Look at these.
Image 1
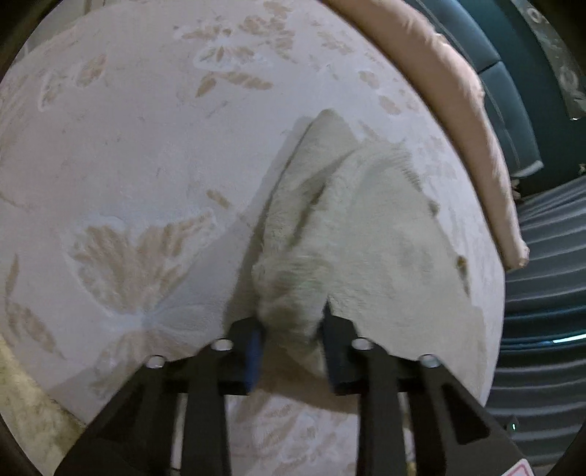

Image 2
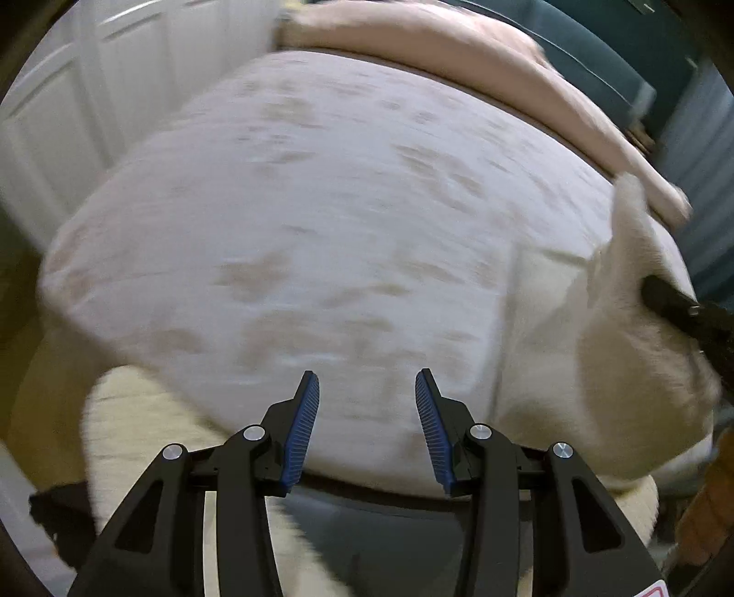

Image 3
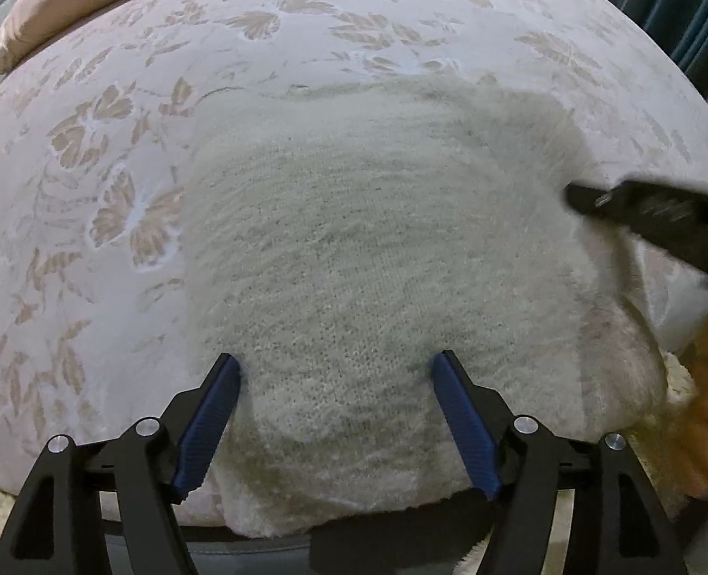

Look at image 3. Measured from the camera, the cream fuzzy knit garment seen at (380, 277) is 12.7 centimeters away.
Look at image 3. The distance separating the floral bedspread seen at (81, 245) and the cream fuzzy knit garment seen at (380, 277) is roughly 23.9 centimeters.
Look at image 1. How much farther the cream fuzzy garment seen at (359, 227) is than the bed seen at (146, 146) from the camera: 7.5 centimeters.
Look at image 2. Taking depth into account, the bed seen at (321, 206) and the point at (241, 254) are 9.9 centimeters apart.
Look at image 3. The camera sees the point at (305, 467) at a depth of 11.1 centimeters.
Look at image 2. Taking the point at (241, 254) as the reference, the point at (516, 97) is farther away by 33.8 centimeters.
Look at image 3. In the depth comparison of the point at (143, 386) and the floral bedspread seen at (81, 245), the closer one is the point at (143, 386).
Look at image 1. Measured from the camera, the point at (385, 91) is 34.1 centimeters away.
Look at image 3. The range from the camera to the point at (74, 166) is 23.1 centimeters.
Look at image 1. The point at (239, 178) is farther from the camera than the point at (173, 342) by 4.1 centimeters.
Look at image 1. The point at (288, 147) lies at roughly 17.6 centimeters from the camera.
